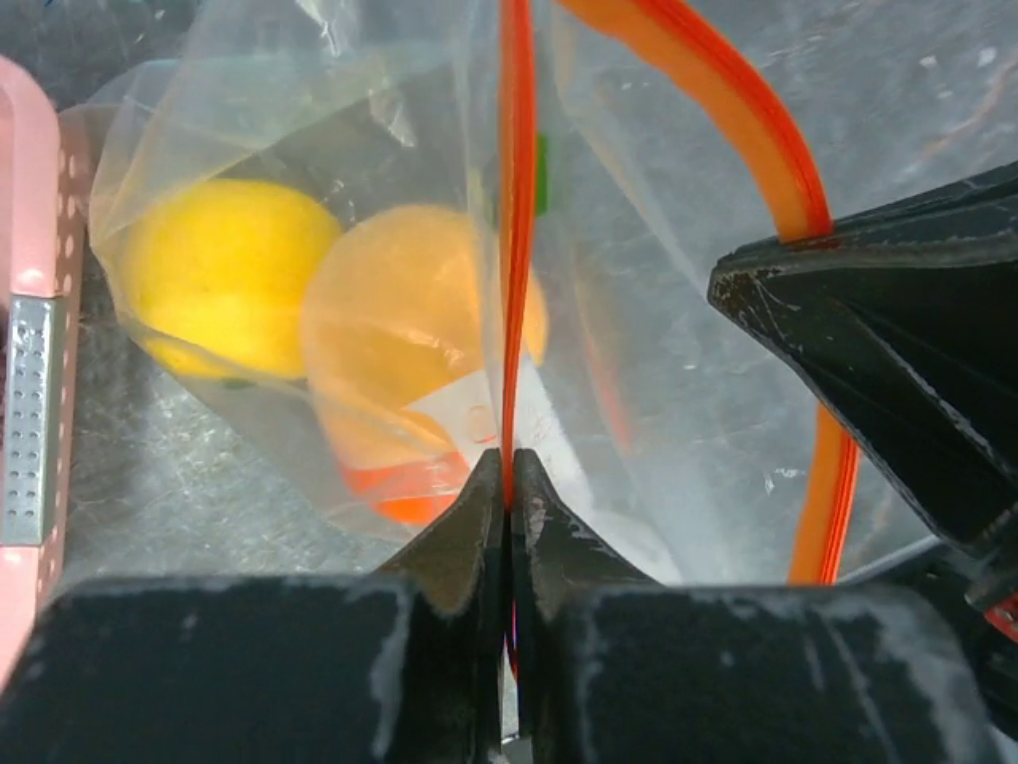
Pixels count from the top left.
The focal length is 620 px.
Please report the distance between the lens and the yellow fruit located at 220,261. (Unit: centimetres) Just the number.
24.0
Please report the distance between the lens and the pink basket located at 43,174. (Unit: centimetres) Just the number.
17.4
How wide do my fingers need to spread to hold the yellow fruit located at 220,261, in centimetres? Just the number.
7.0
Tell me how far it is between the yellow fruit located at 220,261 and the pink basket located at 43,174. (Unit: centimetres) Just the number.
6.9
